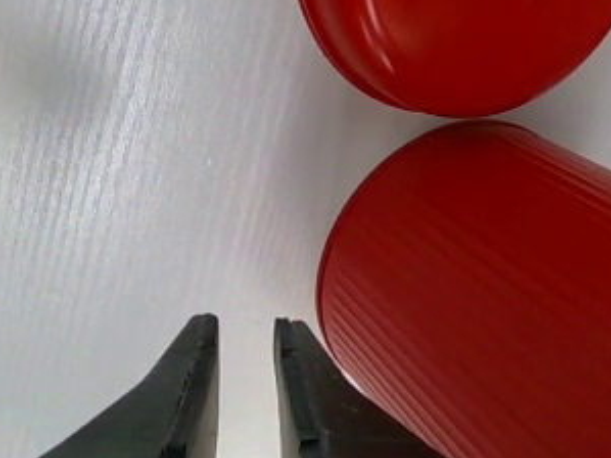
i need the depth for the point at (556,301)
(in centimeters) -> Looks like 18.5 centimeters.
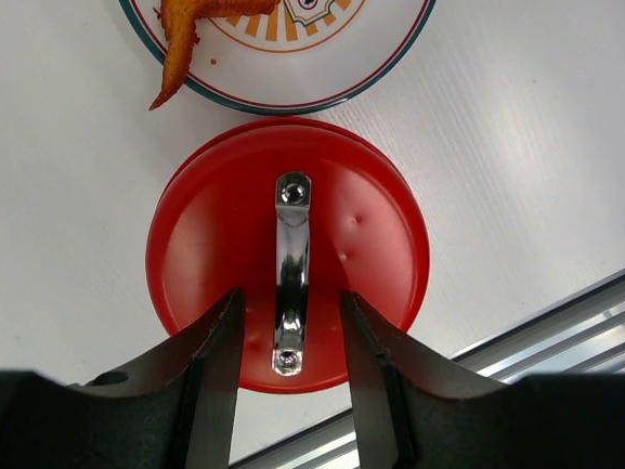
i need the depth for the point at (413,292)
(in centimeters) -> Looks like 16.3 centimeters.
